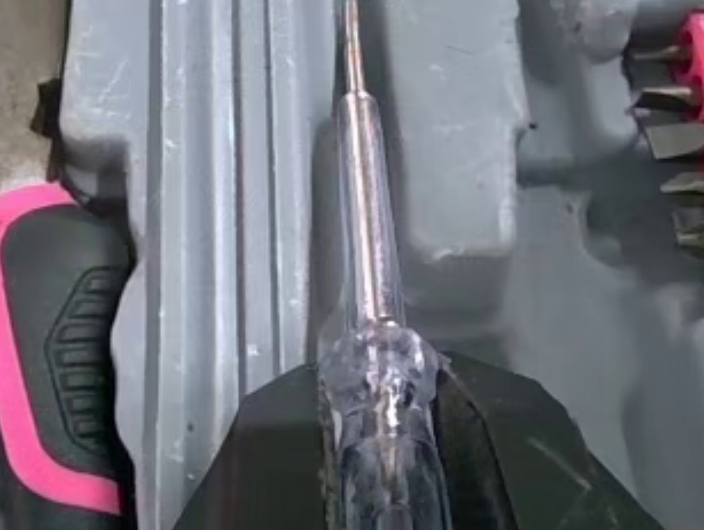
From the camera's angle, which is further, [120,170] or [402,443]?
[120,170]

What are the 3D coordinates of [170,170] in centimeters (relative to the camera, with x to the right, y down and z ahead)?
(-2.4, -1.3, 12.1)

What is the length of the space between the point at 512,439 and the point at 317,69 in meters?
0.073

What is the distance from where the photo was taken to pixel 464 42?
0.134m

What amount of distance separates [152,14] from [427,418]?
0.249 ft

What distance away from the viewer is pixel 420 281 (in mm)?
122

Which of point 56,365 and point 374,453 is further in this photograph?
point 56,365

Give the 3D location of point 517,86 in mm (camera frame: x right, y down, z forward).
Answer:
(23, -25, 131)

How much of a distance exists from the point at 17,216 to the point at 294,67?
0.044 m

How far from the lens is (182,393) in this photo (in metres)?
0.109

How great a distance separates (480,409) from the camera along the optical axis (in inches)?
3.17

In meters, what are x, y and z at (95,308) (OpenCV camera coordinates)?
(-0.033, 0.006, 0.113)

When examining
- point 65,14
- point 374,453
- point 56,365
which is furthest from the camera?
point 65,14

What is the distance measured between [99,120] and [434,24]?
0.165ft

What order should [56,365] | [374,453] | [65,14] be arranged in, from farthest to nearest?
[65,14]
[56,365]
[374,453]

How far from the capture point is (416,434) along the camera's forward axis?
0.089 m

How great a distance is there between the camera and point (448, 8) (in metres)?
0.135

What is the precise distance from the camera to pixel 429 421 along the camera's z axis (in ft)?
0.297

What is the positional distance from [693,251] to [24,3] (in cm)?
10.3

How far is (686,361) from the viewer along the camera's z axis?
12.3 centimetres

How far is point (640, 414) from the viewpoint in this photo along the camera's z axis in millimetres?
125

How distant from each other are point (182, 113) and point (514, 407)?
0.218ft

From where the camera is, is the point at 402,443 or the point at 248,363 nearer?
the point at 402,443
